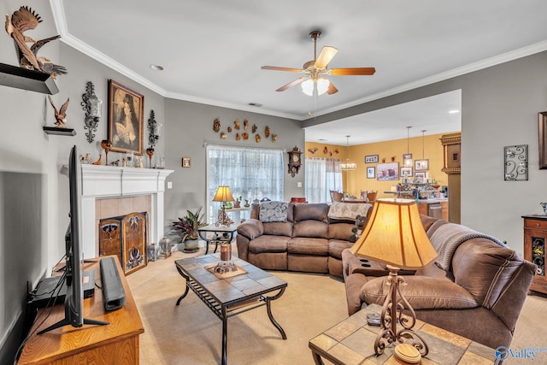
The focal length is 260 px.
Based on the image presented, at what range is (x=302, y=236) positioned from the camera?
3.79m

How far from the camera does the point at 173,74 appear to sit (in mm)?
3684

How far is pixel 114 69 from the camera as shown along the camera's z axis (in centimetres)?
342

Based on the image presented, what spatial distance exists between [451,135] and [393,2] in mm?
3256

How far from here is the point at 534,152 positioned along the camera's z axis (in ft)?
9.45

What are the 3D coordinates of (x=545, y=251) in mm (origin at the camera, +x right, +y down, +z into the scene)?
(2868, 729, 2695)

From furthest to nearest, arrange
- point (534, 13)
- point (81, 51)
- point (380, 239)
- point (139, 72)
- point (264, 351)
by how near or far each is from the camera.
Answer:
point (139, 72) > point (81, 51) > point (534, 13) > point (264, 351) > point (380, 239)

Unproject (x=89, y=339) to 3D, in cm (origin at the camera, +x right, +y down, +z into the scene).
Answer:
(-74, 63, 103)

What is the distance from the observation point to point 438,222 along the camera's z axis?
247 cm

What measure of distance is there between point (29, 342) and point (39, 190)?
3.75 feet

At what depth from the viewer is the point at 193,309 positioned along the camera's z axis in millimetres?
2508

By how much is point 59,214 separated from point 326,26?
3.33 meters

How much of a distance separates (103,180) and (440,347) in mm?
3538

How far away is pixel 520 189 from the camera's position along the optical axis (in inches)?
117

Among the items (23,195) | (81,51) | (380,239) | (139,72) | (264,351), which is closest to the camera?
(380,239)

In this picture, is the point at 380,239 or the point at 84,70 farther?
the point at 84,70

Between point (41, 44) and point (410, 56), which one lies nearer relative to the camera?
point (41, 44)

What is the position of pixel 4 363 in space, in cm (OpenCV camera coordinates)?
(-110, 74, 105)

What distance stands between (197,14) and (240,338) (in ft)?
9.30

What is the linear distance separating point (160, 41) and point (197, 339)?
9.76ft

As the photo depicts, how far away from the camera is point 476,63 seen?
3230 millimetres

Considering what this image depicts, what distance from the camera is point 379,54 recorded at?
9.94 ft

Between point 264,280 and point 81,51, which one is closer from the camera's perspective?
point 264,280
